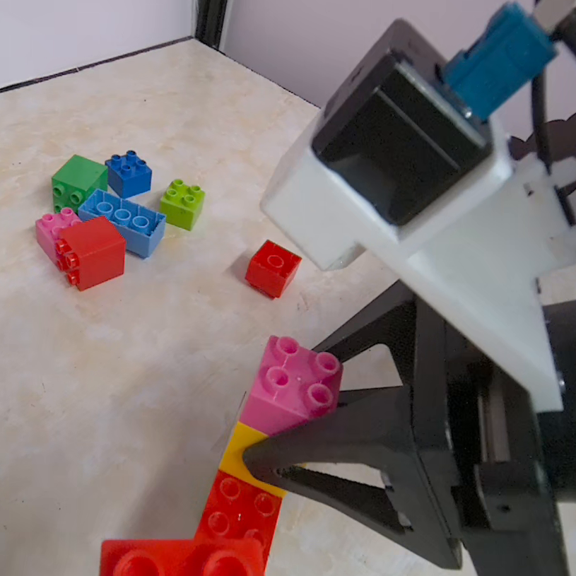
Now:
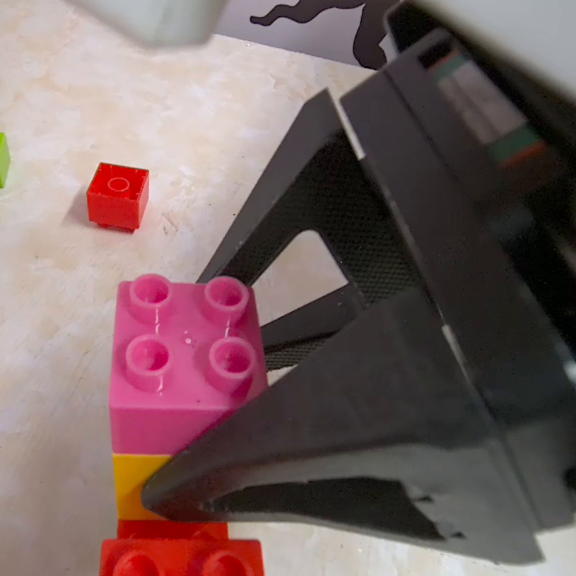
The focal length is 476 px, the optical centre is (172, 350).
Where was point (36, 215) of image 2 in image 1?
[207, 260]
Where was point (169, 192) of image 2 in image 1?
[312, 277]
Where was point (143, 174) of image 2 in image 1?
[296, 259]
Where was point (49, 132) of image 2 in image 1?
[236, 198]
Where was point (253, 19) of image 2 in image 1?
hidden
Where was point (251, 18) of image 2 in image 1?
hidden
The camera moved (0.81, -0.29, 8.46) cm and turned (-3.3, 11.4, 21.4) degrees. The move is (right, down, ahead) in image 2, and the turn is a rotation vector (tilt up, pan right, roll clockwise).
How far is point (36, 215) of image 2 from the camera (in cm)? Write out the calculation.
Match in image 1: (207, 260)
Lens distortion: small, but non-square pixels can throw off triangulation
Depth by eye ≈ 30.2 cm
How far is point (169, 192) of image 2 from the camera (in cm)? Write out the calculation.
Match in image 1: (312, 277)
Lens distortion: small, but non-square pixels can throw off triangulation
Depth by eye ≈ 32.5 cm
